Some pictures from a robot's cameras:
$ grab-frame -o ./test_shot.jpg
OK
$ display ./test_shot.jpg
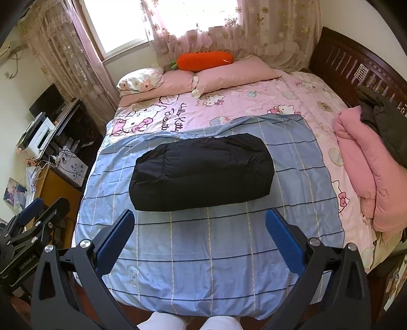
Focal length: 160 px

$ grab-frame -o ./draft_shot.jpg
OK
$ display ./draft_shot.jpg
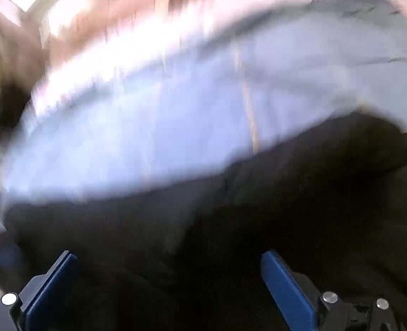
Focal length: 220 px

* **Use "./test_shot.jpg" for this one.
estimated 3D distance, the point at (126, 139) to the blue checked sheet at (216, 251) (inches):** 31.6
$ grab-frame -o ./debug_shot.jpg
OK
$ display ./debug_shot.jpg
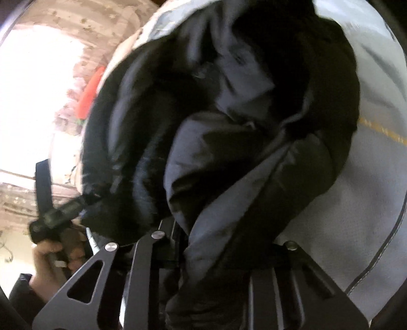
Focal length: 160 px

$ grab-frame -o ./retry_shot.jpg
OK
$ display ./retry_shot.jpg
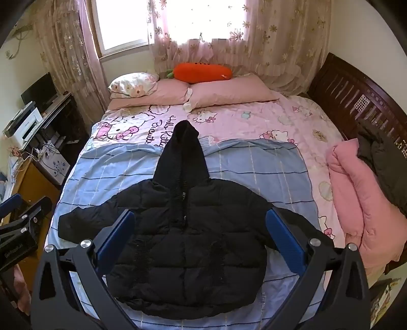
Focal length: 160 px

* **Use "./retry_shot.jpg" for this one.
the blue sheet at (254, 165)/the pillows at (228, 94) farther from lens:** pillows
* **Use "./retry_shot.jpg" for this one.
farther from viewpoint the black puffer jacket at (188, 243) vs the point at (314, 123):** point at (314, 123)
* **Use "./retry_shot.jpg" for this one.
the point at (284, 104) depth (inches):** 41.2
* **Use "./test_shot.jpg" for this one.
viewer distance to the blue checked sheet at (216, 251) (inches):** 20.1
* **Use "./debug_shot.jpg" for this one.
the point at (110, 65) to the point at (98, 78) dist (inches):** 7.3
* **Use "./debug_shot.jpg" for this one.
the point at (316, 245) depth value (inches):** 3.8
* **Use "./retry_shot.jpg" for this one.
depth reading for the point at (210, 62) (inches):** 45.2
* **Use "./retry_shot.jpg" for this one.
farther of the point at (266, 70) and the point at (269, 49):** point at (266, 70)
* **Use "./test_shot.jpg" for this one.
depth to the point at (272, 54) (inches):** 42.4
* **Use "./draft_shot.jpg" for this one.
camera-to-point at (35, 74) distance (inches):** 44.9
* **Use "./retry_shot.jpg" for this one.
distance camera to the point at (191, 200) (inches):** 23.6
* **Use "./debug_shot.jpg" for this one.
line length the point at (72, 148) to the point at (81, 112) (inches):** 12.6
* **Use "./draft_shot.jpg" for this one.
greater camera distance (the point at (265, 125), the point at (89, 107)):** point at (89, 107)
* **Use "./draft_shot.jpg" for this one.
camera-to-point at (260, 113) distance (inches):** 10.4
